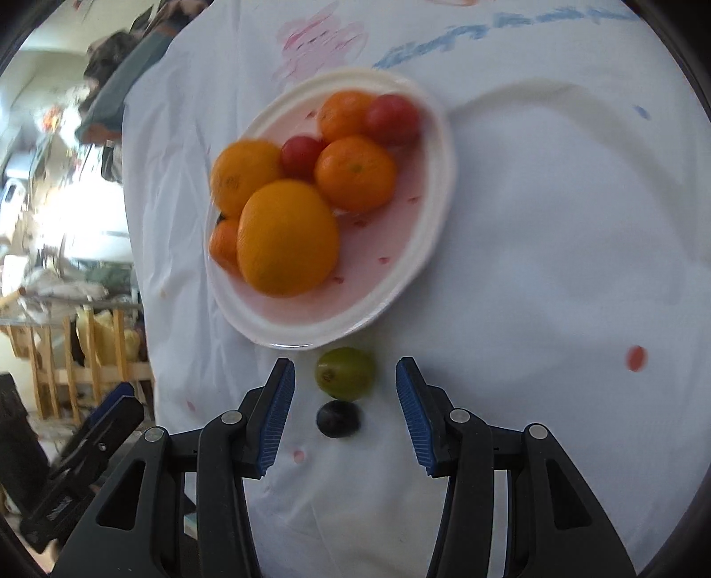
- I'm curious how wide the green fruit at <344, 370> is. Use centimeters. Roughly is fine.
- 3 cm
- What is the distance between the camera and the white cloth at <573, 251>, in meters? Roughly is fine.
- 0.09 m
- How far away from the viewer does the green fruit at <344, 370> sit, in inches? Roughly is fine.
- 5 in
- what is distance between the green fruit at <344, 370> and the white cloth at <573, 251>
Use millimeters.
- 124 mm
